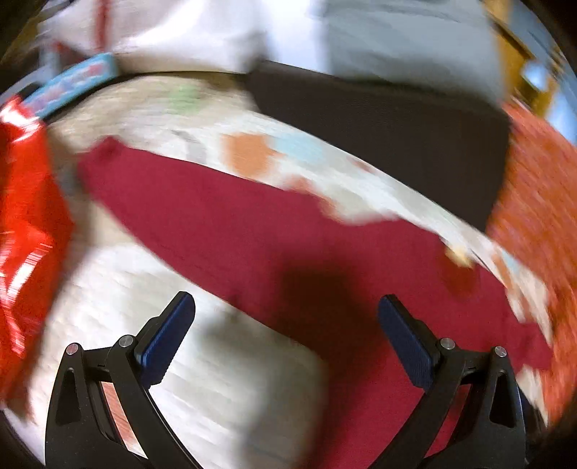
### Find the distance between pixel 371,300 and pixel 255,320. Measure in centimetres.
11.4 centimeters

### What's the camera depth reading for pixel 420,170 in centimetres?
35.3 centimeters

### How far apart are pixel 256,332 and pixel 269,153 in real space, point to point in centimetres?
23.8 centimeters

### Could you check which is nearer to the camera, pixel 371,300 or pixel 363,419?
pixel 363,419

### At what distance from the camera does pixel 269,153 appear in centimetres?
30.6 centimeters

